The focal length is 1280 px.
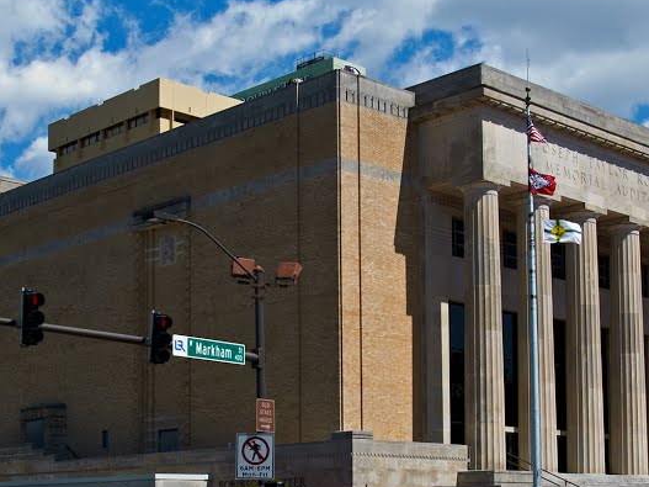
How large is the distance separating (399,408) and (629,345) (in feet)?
42.2

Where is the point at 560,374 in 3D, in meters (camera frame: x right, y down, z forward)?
(11.31, 6.25, 61.07)

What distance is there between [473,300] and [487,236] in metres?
2.74

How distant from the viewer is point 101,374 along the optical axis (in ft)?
209

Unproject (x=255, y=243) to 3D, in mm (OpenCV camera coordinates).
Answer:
(-3008, 2, 55643)

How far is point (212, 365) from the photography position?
57656mm

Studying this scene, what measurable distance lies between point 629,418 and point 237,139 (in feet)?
72.1

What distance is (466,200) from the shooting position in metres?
53.4

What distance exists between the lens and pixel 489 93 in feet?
173

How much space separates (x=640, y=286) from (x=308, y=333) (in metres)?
18.6

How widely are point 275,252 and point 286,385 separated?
19.0 ft

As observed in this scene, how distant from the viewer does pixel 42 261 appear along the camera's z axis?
226 ft

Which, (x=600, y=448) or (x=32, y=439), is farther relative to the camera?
(x=32, y=439)

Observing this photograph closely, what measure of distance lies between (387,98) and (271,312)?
10362mm

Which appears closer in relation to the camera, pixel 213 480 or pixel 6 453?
pixel 213 480

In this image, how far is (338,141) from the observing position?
52.4m

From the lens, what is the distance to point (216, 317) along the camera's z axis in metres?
57.3

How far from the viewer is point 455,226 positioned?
56.4m

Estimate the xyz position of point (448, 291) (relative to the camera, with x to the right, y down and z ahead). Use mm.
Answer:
(5361, 2076, 55140)

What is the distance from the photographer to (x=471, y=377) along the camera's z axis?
5210cm
